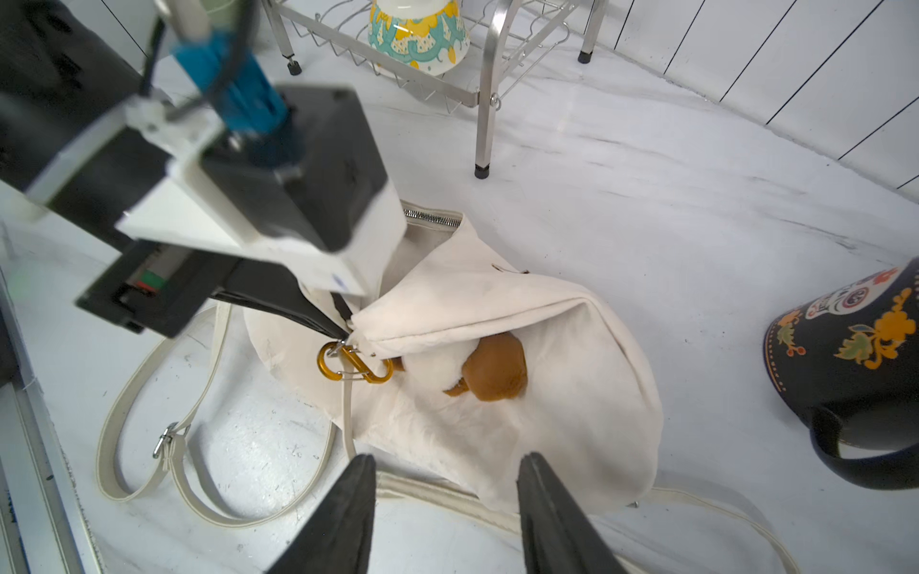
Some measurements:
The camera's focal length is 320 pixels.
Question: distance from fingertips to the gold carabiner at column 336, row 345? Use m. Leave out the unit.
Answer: 0.125

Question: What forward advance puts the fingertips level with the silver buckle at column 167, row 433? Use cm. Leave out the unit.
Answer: 11.9

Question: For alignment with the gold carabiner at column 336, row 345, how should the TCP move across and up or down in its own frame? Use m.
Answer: left by 0.069, down by 0.031

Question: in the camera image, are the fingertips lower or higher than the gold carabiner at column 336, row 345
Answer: lower

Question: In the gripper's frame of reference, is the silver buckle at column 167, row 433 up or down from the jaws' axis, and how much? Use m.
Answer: down by 0.128

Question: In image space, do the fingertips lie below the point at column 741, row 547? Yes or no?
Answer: no

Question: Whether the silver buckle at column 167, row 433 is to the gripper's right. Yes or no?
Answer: no

